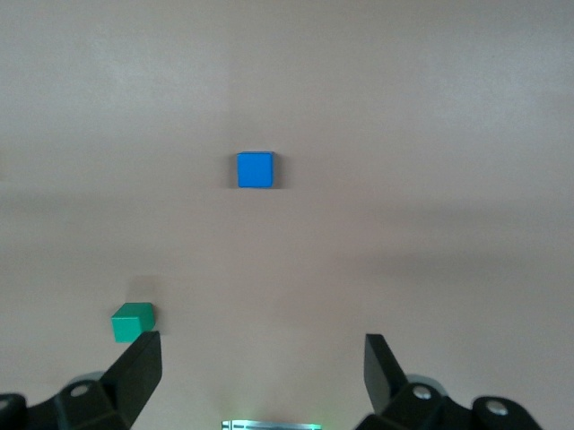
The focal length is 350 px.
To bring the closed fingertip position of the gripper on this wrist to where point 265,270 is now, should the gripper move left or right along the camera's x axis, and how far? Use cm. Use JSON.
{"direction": "left", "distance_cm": 3.1}

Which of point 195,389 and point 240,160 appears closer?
point 240,160

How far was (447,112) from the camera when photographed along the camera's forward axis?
52.5 centimetres

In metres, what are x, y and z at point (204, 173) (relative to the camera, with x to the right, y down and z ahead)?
(-0.135, -0.069, 0.558)

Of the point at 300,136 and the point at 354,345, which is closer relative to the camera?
the point at 300,136

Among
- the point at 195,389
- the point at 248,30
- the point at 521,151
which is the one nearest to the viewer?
the point at 248,30

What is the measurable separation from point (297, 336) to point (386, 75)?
0.462 meters

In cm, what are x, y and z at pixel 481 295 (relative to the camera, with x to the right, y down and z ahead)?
(33.4, 13.7, 59.9)

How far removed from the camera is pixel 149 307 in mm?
613

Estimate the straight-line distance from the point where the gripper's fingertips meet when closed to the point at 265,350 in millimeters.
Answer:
512

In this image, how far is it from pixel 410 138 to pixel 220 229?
33.8cm

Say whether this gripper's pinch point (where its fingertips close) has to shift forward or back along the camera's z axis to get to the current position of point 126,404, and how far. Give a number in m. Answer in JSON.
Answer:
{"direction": "back", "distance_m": 0.045}

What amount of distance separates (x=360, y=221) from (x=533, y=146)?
28.9 cm

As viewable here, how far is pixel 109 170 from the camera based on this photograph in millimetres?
560

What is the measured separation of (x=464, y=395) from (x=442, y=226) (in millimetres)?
345

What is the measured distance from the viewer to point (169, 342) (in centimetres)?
64.0

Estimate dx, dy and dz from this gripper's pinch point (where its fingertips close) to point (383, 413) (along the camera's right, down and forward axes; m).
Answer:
(0.037, -0.005, -0.069)

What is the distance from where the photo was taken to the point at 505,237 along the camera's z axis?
1.875 ft

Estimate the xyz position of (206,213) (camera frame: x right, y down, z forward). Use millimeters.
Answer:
(-137, -5, 575)

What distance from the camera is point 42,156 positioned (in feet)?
1.824

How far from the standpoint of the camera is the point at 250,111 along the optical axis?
0.532 m

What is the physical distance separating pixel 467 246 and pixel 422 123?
0.724ft

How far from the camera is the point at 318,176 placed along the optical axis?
55.4 centimetres

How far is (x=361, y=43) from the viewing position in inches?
19.82

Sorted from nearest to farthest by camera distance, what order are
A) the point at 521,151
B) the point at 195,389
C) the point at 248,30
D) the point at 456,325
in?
1. the point at 248,30
2. the point at 521,151
3. the point at 456,325
4. the point at 195,389

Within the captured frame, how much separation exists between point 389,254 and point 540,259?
0.254 m

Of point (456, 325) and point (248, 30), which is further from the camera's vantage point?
point (456, 325)
